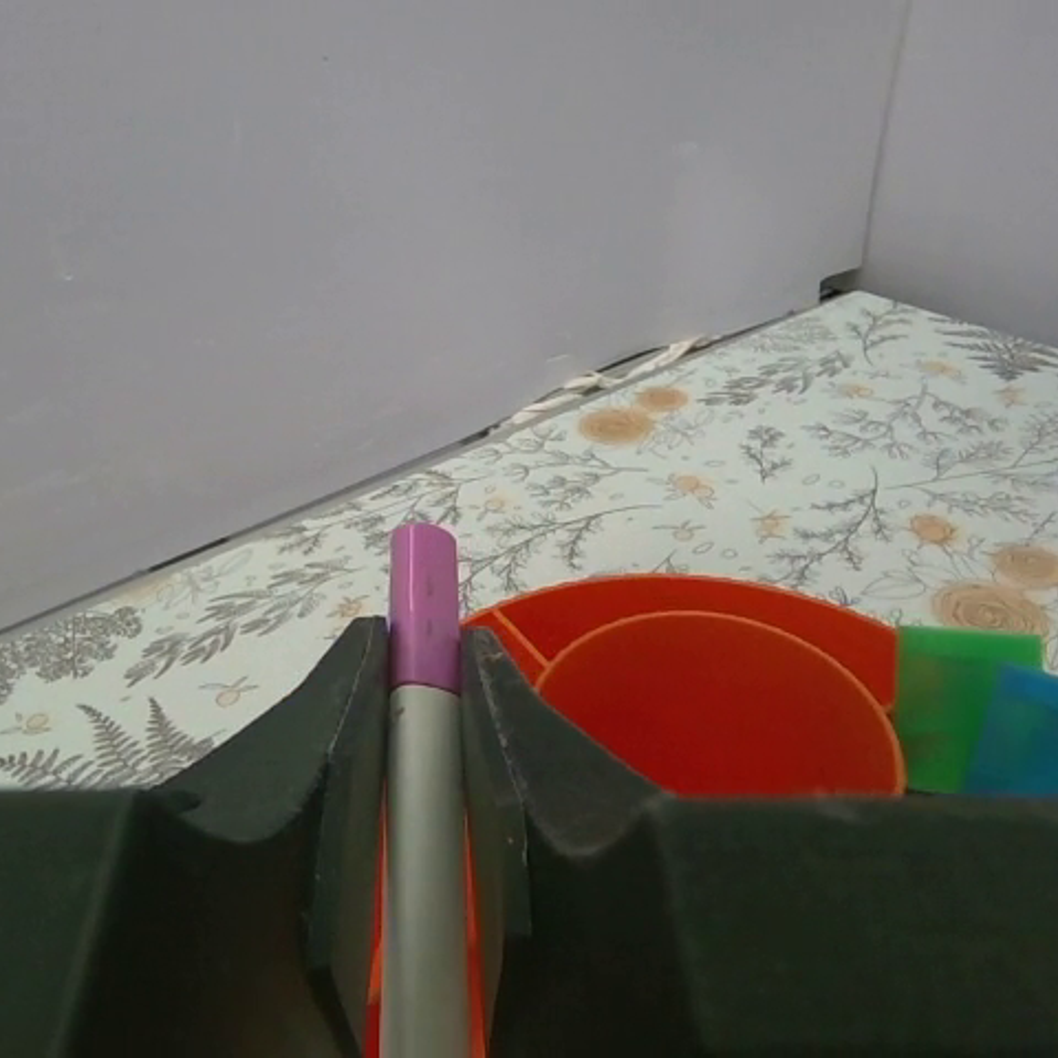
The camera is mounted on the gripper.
Would turning the camera to the right make the orange cup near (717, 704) drift toward the edge of the frame?
No
Suppose the image were accidentally flipped horizontally. Would the purple-capped felt-tip then show up to the right or left of the orange cup?
Right
